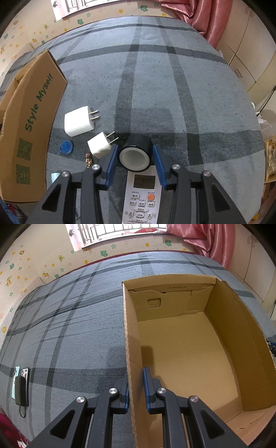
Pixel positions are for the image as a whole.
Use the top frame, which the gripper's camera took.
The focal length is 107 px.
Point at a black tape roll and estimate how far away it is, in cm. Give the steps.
Location: (136, 143)
Edges: (120, 149), (152, 155)
Size in the image = √((152 − 120)² + (155 − 149)²) = 33 px
Actual size ≈ 3.4 cm
Depth = focal length × actual size / size in the image = 107 × 3.4 / 33 = 11.0 cm
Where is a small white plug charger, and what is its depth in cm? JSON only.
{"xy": [100, 145], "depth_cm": 13.8}
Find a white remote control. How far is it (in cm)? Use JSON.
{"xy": [143, 194], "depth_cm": 11.3}
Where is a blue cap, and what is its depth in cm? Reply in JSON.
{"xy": [66, 146], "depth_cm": 15.5}
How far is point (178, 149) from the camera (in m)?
0.146
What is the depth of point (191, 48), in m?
0.278
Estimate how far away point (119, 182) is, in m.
0.132
